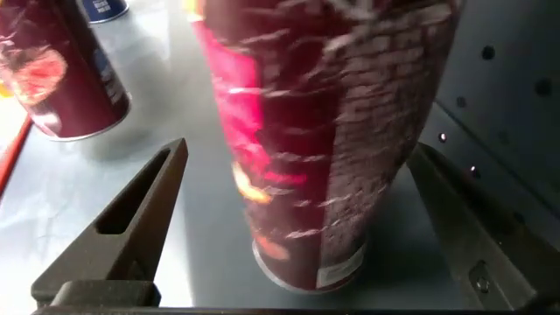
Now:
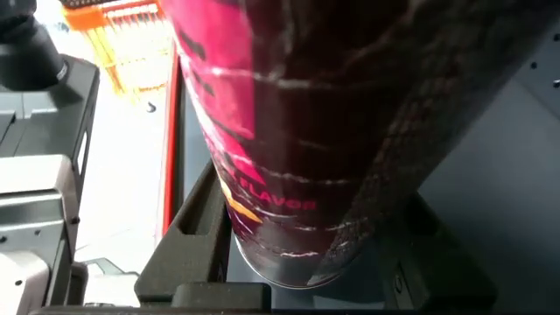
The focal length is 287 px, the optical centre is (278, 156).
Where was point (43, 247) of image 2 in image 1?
out of view
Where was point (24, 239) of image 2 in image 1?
out of view
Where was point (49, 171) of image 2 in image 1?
out of view
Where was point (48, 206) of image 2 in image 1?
out of view
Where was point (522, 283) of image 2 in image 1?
out of view
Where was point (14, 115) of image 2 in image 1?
out of view
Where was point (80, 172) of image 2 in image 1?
out of view
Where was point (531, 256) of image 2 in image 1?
out of view
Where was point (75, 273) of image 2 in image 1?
out of view
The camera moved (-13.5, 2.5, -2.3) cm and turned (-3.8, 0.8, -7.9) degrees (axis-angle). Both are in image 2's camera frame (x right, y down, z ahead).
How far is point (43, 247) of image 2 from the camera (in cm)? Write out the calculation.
In image 1: out of view, so can't triangulate
Depth by eye ~ 31.0 cm
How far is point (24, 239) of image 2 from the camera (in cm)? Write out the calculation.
In image 1: out of view, so can't triangulate
Depth by eye ~ 31.1 cm
